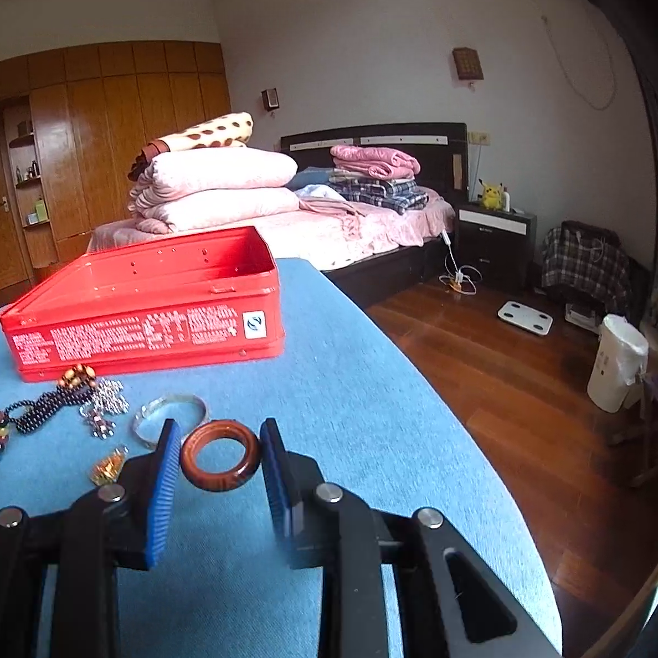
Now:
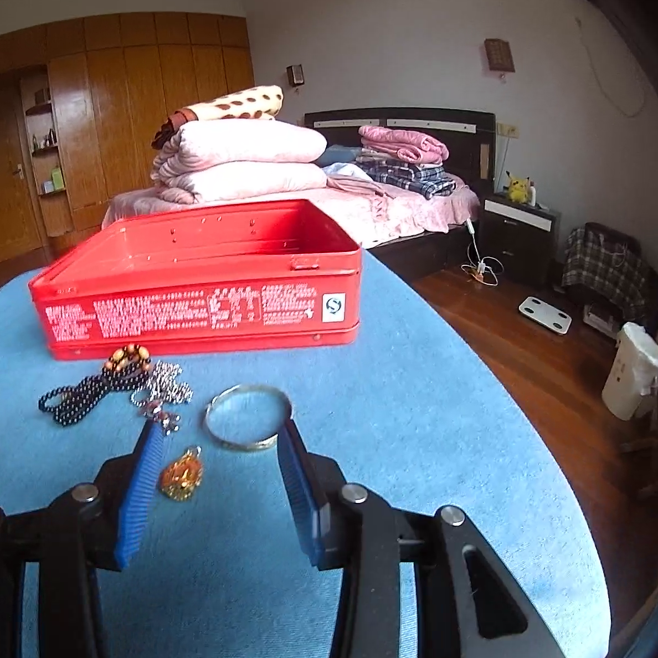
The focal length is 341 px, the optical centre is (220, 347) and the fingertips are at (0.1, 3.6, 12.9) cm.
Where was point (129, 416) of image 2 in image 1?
[77, 425]
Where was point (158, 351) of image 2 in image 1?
[107, 371]
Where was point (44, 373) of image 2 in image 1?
[14, 392]
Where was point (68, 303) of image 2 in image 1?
[30, 331]
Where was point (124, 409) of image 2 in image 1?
[74, 419]
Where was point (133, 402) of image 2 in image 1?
[81, 414]
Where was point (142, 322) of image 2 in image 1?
[90, 346]
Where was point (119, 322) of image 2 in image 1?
[72, 347]
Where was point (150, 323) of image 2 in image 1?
[98, 347]
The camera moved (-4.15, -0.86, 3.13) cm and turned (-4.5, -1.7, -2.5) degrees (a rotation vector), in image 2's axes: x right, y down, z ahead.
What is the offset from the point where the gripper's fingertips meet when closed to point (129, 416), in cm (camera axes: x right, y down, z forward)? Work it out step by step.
Match in image 1: (77, 425)
Lens distortion: too large to triangulate
Estimated depth ≈ 19.5 cm
Right of the camera ≈ -5.4 cm
Down from the camera ≈ 4.1 cm
Offset = (right, down, depth) - fingertips = (-5.4, 4.1, 19.5) - (0.1, 3.6, 12.9) = (-5.5, 0.5, 6.6) cm
Is that point where the fingertips would close? no
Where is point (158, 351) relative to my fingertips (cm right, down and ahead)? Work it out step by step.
Match in image 1: (107, 371)
Lens distortion: too large to triangulate
Estimated depth ≈ 24.4 cm
Right of the camera = (x - centre x) * depth / focal length = (158 - 220) * 24.4 / 341 = -4.4 cm
Down from the camera = (y - centre y) * depth / focal length = (351 - 347) * 24.4 / 341 = 0.3 cm
Offset = (right, down, depth) - fingertips = (-4.4, 0.3, 24.4) - (0.1, 3.6, 12.9) = (-4.5, -3.3, 11.5) cm
Is that point where the fingertips would close? no
